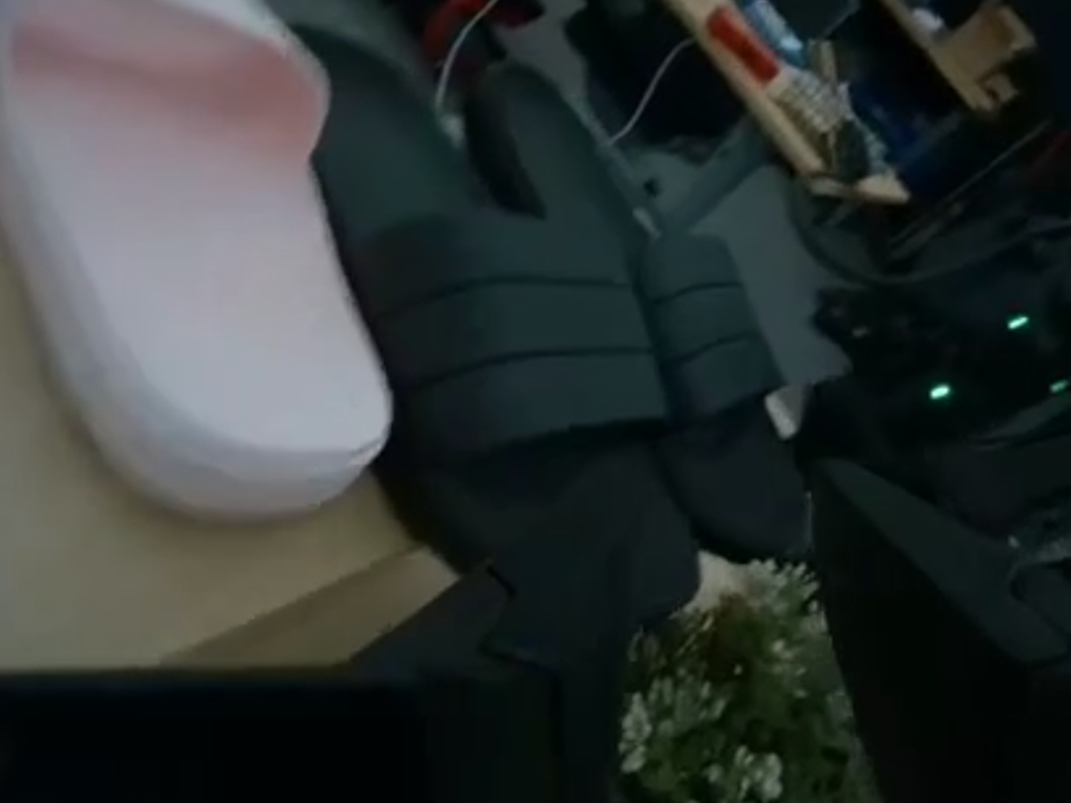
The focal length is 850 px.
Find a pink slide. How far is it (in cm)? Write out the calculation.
Position in the image: (132, 85)
Edge pixels: (7, 232), (328, 94)
Apparent size = sqrt((328 - 7)^2 + (232 - 94)^2) = 349 px
Actual size ≈ 10.3 cm
Distance = focal length * actual size / apparent size = 850 * 10.3 / 349 = 25.1 cm
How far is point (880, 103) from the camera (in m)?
3.833
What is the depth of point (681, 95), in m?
2.347
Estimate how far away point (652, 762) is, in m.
0.273
